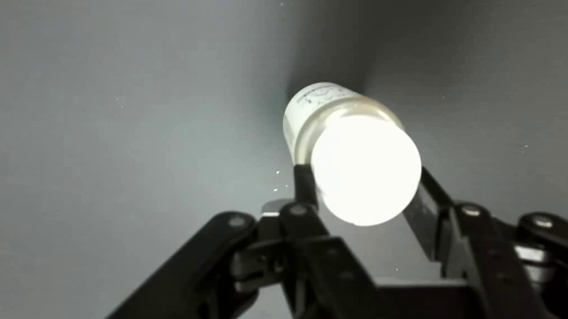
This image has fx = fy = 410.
Q: Need depth of the surface at (537, 172) from the camera. Tell me briefly.
A: Roughly 28.6 cm.
Q: Which has the lower depth value, the surface at (107, 87) or the bottle at (320, 103)? Tell me briefly.
A: Pretty sure it's the bottle at (320, 103).
Q: Camera-to-surface at (403, 57) range? Tell me briefly.
A: 26.5 cm.
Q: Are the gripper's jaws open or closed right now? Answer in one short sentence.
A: The gripper is open, with its fingers apart.
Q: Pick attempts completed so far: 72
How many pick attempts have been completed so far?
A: 72 pick attempts
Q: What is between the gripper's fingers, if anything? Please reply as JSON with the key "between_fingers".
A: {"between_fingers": "a small bottle-like container with a bright white top"}
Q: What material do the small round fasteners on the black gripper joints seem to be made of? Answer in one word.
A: Metal
